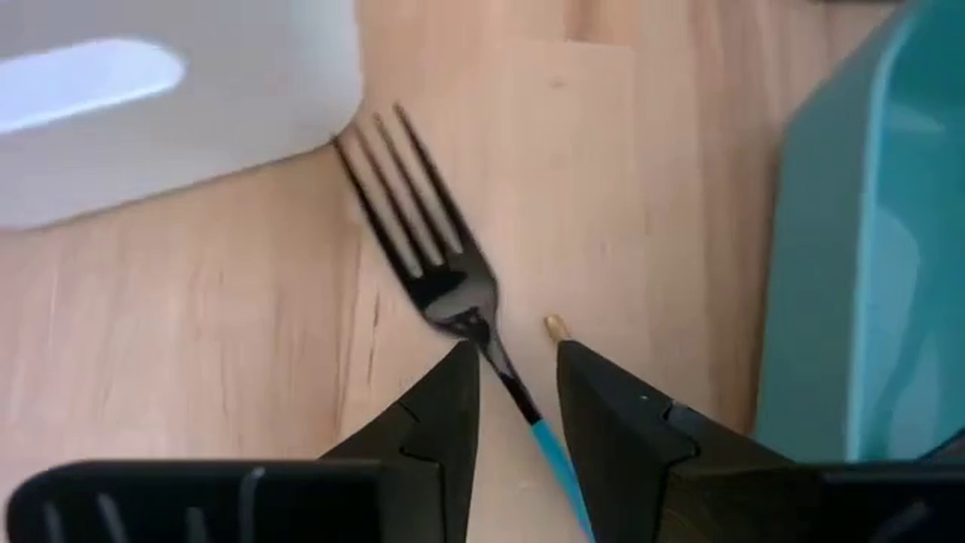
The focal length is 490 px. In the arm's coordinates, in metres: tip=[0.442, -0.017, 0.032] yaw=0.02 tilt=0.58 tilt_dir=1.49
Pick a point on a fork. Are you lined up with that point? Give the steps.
Fork: pixel (454, 287)
Where the gripper would land: (506, 363)
Offset right in the picture ≈ -0.016 m
Offset up in the picture ≈ 0.021 m
Picture right, in the arm's axes = (cos(yaw), sin(yaw)) = (cos(0.02), sin(0.02)) = (1.000, 0.020)
Picture up, in the arm's axes = (-sin(yaw), cos(yaw)) = (-0.020, 1.000)
Move = offset right · picture right + offset up · picture up = -0.016 · (1.000, 0.020) + 0.021 · (-0.020, 1.000) = (-0.016, 0.021) m
Target = tip + move = (0.442, -0.017) + (-0.016, 0.021) = (0.426, 0.004) m
Length of the move = √((-0.016)² + 0.021²) = 0.026 m
Lined up (within 0.02 m)? 0.026 ≥ 0.02, so no
